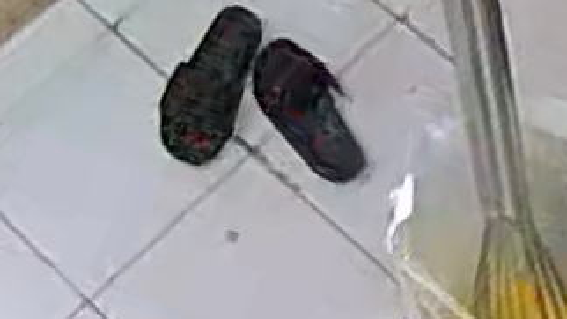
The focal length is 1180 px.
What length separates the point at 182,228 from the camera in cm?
169.6

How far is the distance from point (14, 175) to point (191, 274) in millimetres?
282

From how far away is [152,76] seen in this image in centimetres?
172.5

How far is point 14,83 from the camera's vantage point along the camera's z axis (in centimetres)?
171.1

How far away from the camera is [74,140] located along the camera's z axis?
1721 mm

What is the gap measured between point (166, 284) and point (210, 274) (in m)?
0.062

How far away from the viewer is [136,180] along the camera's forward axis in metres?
1.722

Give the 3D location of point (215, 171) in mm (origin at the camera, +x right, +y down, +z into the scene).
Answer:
(-96, 18, 1721)

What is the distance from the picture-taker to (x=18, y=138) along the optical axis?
1.717 meters

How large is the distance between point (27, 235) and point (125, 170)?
16.3 cm

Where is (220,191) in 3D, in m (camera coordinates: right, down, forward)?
(-0.089, 0.046, 1.711)

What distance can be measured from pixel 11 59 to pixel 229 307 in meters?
0.469

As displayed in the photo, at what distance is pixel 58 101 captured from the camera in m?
1.719

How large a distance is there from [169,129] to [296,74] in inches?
7.93

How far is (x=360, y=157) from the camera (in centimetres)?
178.7

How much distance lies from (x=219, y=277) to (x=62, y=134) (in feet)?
0.991

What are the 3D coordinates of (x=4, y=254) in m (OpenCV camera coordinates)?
(-0.385, 0.133, 1.689)

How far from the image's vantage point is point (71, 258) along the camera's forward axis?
5.493 ft
